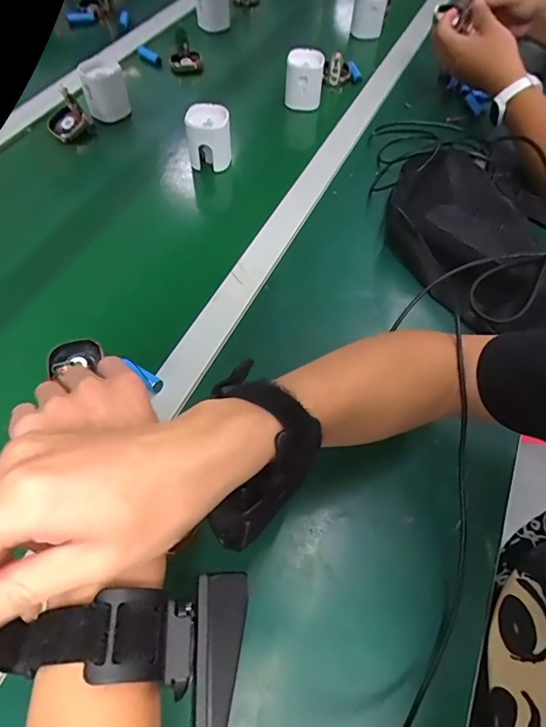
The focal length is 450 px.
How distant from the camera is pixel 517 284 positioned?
0.455 meters

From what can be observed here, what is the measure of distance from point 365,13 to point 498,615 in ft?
3.485

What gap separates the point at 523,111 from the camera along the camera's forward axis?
61.6 centimetres

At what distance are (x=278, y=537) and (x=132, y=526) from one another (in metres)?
0.210

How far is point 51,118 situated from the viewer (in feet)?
2.216

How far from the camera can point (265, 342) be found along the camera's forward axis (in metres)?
0.485

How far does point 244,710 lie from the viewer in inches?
11.97

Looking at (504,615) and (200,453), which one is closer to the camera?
(200,453)

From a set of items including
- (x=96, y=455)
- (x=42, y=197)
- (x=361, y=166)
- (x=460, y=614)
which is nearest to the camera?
(x=96, y=455)

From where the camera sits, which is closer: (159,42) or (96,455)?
(96,455)

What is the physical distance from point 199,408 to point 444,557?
25.2 cm

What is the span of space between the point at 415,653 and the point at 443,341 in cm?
22.9

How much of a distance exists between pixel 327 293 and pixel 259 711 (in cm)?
38.8

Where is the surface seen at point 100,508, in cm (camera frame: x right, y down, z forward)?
(-6.5, 5.5, 16.8)

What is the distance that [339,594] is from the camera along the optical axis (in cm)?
34.3

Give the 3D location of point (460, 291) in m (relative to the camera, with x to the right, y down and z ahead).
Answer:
(0.202, -0.077, 0.480)

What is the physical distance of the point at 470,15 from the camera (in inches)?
28.20

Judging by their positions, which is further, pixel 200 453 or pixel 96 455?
pixel 200 453

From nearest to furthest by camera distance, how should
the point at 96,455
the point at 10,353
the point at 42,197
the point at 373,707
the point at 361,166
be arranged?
the point at 96,455 < the point at 373,707 < the point at 361,166 < the point at 42,197 < the point at 10,353

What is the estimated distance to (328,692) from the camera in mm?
312

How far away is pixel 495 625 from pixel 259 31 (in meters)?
1.208

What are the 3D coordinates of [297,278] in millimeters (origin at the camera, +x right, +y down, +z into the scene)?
(28, -98, 517)

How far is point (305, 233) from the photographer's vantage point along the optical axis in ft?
1.774
